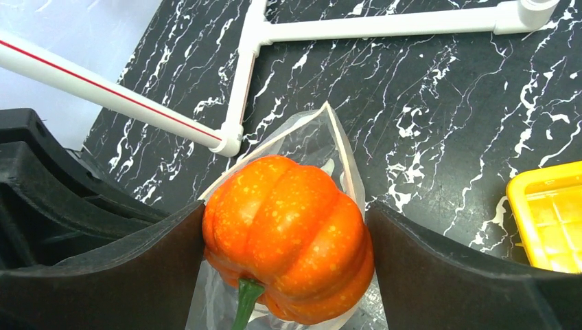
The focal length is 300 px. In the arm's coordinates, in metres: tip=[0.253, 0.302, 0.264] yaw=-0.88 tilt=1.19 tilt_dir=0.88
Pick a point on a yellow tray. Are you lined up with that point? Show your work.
Yellow tray: pixel (544, 190)
Spot straight below the gripper: (275, 203)
Gap right in the picture ≈ 0.178 m
Gap up in the picture ≈ 0.030 m
Picture right, in the arm's axes = (cos(yaw), sin(yaw)) = (cos(-0.88), sin(-0.88)) = (0.637, -0.771)
Picture up, in the arm's axes = (-sin(yaw), cos(yaw)) = (0.771, 0.637)
Move = gap right × picture right + gap up × picture up = 0.178 × (0.637, -0.771) + 0.030 × (0.771, 0.637) = (0.137, -0.118) m
New position = tip + move = (0.253, 0.302) + (0.137, -0.118) = (0.390, 0.184) m
Length of the move = √(0.137² + (-0.118)²) = 0.181 m
Lined up (within 0.02 m)? 0.181 ≥ 0.02, so no
